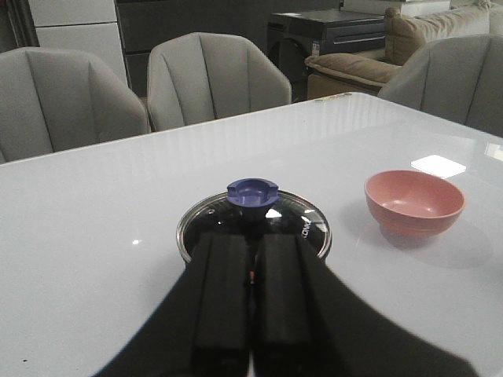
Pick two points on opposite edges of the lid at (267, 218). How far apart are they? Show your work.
True span ≈ 16.8 cm
Endpoints: (181, 221), (325, 217)
Apparent span = √((325 − 181)² + (221 − 217)²) = 144 px
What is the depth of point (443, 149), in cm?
82.3
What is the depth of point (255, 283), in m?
0.10
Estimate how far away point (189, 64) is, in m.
1.24
